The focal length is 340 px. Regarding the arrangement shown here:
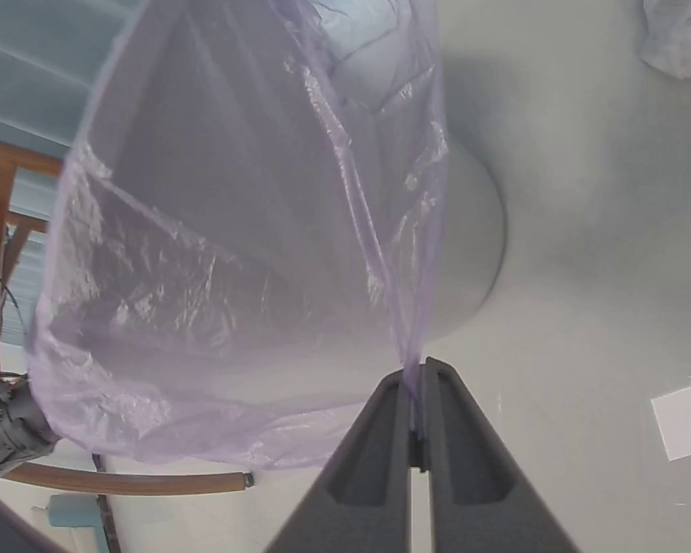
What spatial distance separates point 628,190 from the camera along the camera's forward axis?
163mm

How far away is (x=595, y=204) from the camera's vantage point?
0.593 ft

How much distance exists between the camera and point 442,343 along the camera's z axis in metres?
0.267

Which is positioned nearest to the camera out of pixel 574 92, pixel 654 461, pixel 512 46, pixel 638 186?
pixel 654 461

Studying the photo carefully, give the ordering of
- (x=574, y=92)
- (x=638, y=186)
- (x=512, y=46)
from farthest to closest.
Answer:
(x=512, y=46)
(x=574, y=92)
(x=638, y=186)

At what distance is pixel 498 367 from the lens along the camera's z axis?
0.227 m

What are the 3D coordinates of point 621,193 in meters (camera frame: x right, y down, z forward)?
(0.174, -0.046, 0.167)

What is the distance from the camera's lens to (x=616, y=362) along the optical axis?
0.531ft

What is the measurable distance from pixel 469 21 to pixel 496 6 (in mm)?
33

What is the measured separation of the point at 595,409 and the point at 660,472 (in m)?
0.055

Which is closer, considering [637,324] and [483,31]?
[637,324]

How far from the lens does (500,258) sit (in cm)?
22.9

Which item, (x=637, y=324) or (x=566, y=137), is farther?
(x=566, y=137)

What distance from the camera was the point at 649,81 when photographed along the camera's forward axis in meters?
0.145

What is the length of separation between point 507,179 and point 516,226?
0.126 ft

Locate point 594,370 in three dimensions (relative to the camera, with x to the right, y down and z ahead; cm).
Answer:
(14.4, 6.4, 17.2)

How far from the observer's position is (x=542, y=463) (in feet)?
0.620

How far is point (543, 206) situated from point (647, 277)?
87mm

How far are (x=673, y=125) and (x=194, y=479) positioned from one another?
63.5cm

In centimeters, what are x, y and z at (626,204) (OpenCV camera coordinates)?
(17.4, -3.8, 16.4)

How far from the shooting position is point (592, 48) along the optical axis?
176 mm

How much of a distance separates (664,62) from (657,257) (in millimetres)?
129

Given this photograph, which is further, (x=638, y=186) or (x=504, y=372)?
(x=504, y=372)
